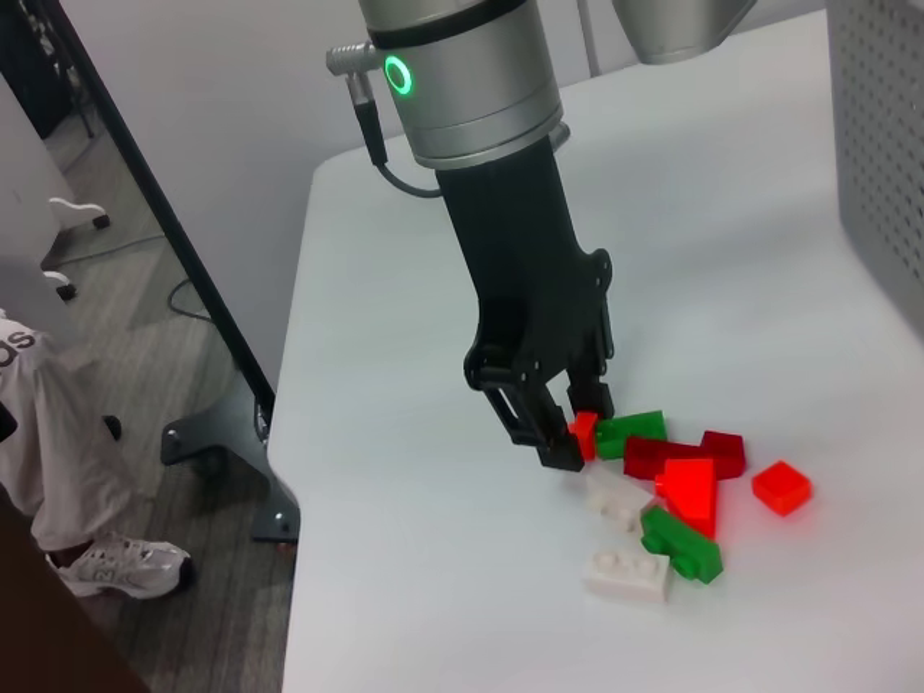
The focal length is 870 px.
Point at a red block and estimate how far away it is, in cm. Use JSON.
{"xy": [781, 487], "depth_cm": 33.9}
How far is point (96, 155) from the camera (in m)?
3.522
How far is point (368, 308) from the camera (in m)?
0.550
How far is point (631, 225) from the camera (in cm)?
53.6
